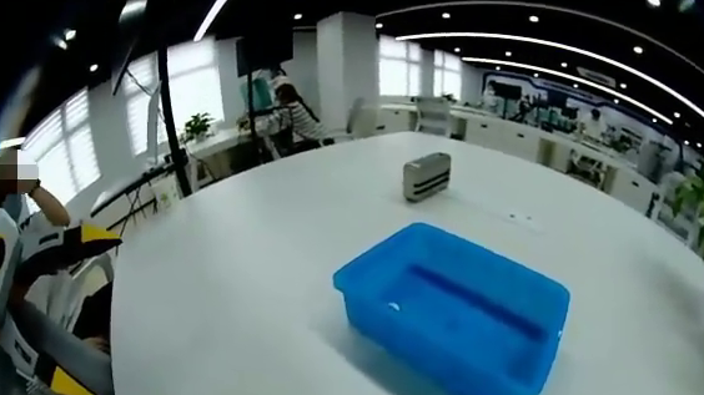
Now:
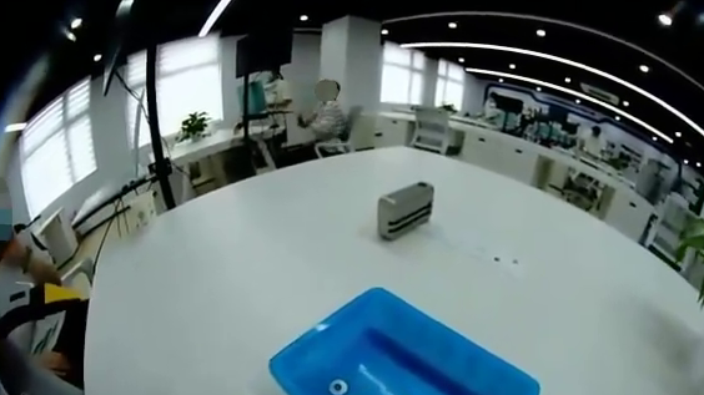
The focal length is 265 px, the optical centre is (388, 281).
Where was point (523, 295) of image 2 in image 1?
[540, 244]
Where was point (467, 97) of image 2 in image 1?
[465, 87]
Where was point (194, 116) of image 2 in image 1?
[196, 117]
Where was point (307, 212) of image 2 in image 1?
[333, 184]
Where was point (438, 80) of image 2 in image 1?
[435, 71]
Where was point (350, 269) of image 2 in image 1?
[383, 224]
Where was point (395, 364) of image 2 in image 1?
[438, 292]
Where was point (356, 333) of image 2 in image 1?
[401, 266]
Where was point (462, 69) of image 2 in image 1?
[458, 58]
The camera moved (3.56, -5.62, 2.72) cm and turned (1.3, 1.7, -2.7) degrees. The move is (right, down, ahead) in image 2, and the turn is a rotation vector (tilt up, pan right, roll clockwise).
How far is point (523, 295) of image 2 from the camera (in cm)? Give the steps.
In image 1: (540, 244)
Lens distortion: too large to triangulate
Estimated depth ~ 32.1 cm
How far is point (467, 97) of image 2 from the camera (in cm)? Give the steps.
In image 1: (465, 87)
Lens distortion: too large to triangulate
Estimated depth ~ 541.1 cm
